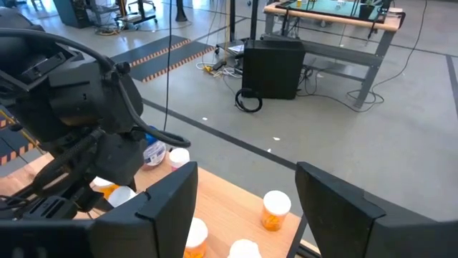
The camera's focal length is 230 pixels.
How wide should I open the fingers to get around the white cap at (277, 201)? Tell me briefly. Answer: It's about 46 mm across.
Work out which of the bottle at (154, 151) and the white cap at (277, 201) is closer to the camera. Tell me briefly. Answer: The white cap, by the look of it.
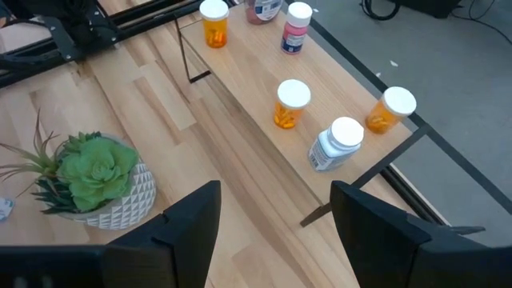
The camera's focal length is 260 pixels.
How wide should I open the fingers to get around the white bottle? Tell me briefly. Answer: It's about 43 mm across.
